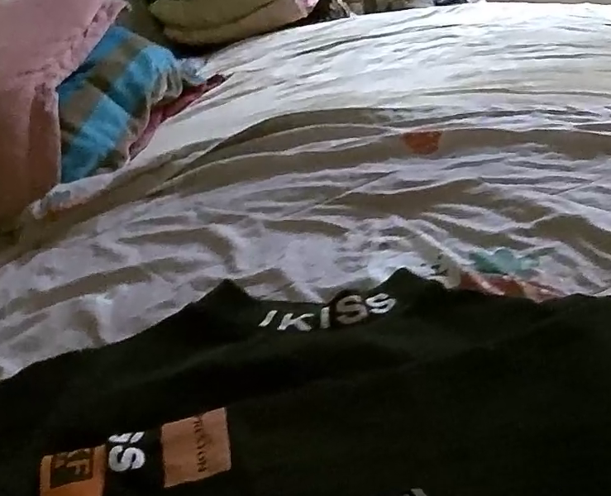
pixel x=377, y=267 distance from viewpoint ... 40 centimeters.
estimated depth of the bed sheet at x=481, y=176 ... 46 centimeters.
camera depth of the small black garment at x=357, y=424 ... 26 centimeters.
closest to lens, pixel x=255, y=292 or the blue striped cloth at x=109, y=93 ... Pixel x=255, y=292.
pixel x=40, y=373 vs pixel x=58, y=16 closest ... Pixel x=40, y=373.
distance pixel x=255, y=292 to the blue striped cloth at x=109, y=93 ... 53 centimeters.
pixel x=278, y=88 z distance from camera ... 96 centimeters.
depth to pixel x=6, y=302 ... 48 centimeters.
